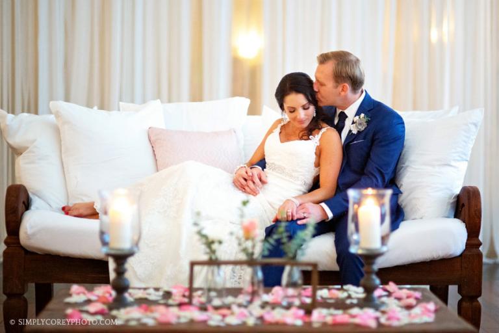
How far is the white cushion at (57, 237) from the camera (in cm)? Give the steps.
Edges: (19, 231), (99, 240)
Physical span ≈ 34.8 cm
Span in the image = √((99 − 19)² + (240 − 231)²) = 81 px
Focal length ≈ 1230 px
Depth = focal length × physical span ÷ span in the image = 1230 × 34.8 ÷ 81 = 528.4 cm
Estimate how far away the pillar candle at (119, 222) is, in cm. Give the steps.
Edges: (121, 189), (120, 249)
Physical span ≈ 20.7 cm
Span in the image = √((121 − 120)² + (249 − 189)²) = 60 px
Depth = focal length × physical span ÷ span in the image = 1230 × 20.7 ÷ 60 = 424.4 cm
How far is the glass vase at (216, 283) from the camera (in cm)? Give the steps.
Edges: (215, 265), (215, 306)
Physical span ≈ 14.2 cm
Span in the image = 306 − 265 = 41 px
Depth = focal length × physical span ÷ span in the image = 1230 × 14.2 ÷ 41 = 426.0 cm
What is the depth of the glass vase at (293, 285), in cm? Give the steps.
Edges: (291, 265), (291, 306)
Physical span ≈ 13.9 cm
Span in the image = 306 − 265 = 41 px
Depth = focal length × physical span ÷ span in the image = 1230 × 13.9 ÷ 41 = 417.0 cm
